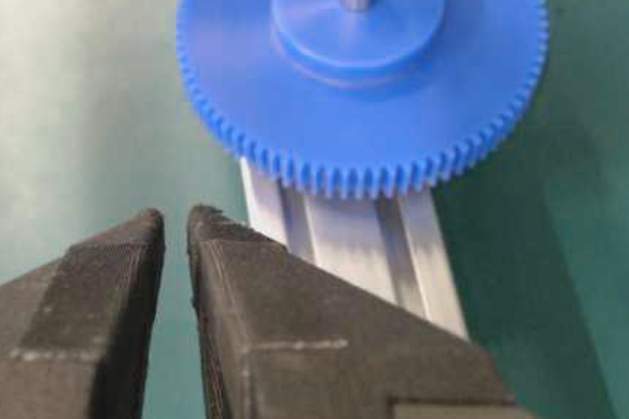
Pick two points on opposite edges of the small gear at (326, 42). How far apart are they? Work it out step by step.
Real size: about 11.7 cm
Edges: (178, 42), (546, 42)
Apparent size = 546 - 178 = 368 px
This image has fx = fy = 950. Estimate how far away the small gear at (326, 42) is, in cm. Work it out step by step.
Depth = focal length * real size / apparent size = 950 * 11.7 / 368 = 30.2 cm
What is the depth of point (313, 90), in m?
0.297
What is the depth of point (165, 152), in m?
0.352
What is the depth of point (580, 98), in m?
0.343
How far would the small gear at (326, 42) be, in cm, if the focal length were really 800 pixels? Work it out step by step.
Depth = focal length * real size / apparent size = 800 * 11.7 / 368 = 25.4 cm
